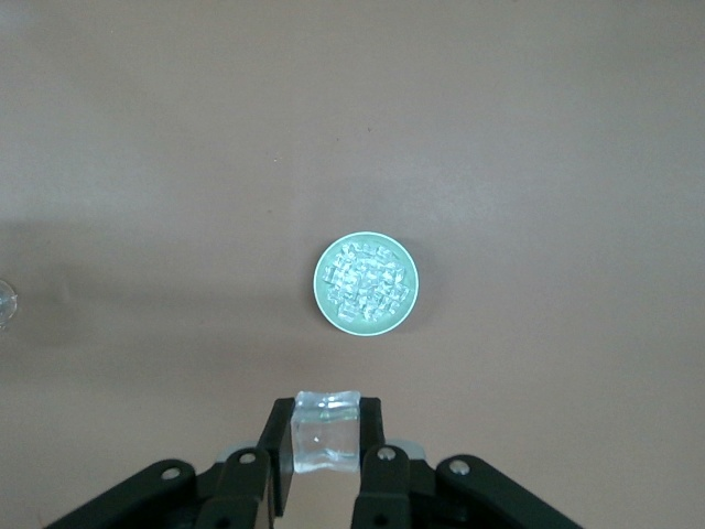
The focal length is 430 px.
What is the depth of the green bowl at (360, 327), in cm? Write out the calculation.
Actual size ≈ 13.7 cm
Edges: (313, 283), (418, 283)
Size in pixels = 418 - 313 = 105 px
Distance = focal length * actual size / size in pixels = 430 * 13.7 / 105 = 56.1 cm
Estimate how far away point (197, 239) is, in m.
0.603
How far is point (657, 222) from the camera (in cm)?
58.6
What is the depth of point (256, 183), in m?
0.596
